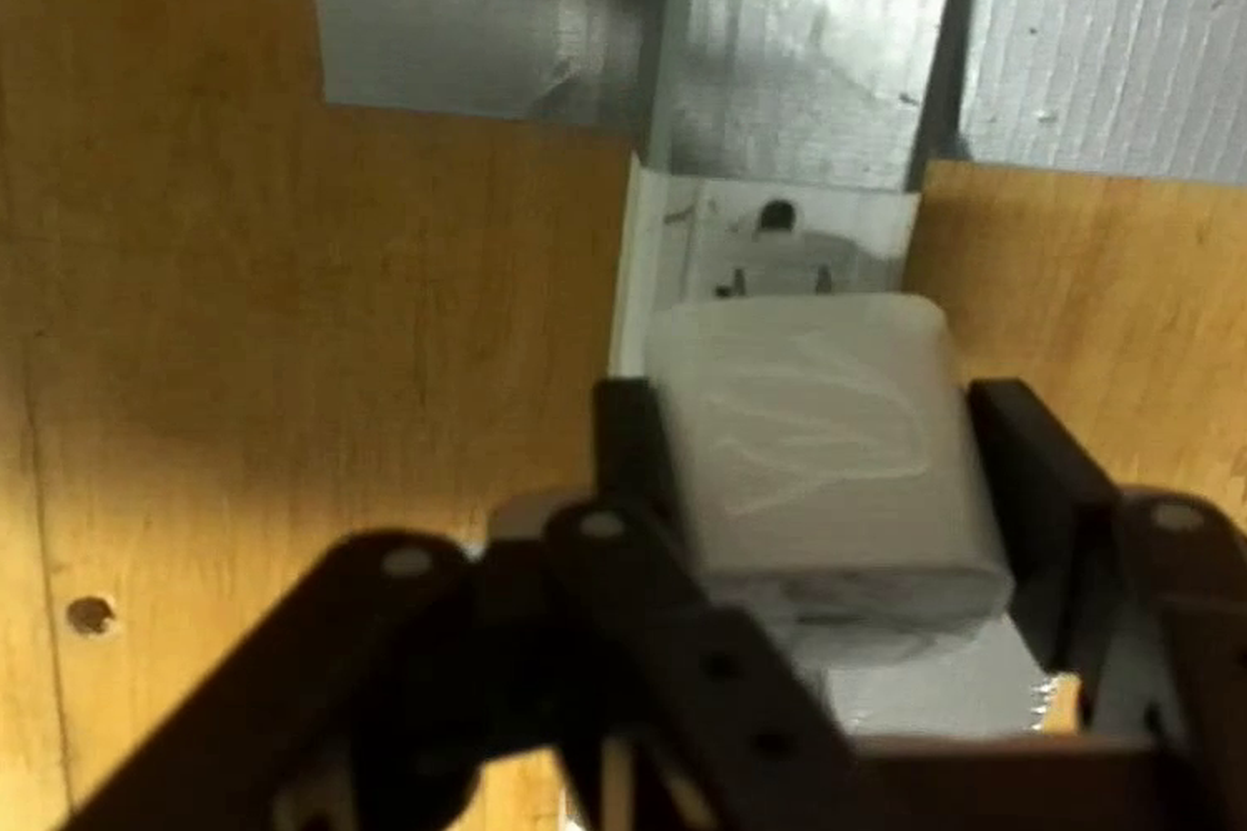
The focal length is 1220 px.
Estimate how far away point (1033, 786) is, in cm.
8.8
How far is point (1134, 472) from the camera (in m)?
0.241
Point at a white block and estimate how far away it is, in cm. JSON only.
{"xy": [817, 427], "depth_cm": 15.7}
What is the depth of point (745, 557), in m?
0.146
